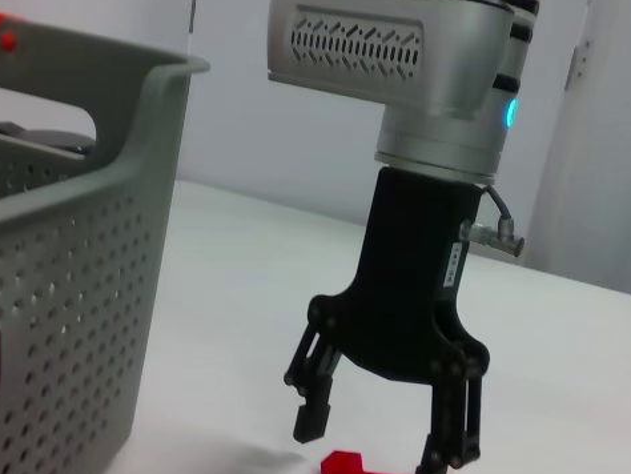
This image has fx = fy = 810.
What is the true 3D distance from the spot at pixel x=290, y=454 to the spot at pixel x=433, y=466 in cm? Format: JSON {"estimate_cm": 8.4}
What's the distance to the spot at pixel x=475, y=81 from the camera position in cm? Format: JSON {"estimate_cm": 30.4}
Is it the case that the spot at pixel x=290, y=454 lies farther from the camera than the spot at pixel x=438, y=27? Format: JSON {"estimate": true}
hey which is further back, the spot at pixel x=361, y=167 or the spot at pixel x=208, y=345
Format: JSON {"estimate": "spot at pixel x=361, y=167"}
Does the spot at pixel x=433, y=466 lie beyond 20 centimeters of the camera? Format: JSON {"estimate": true}
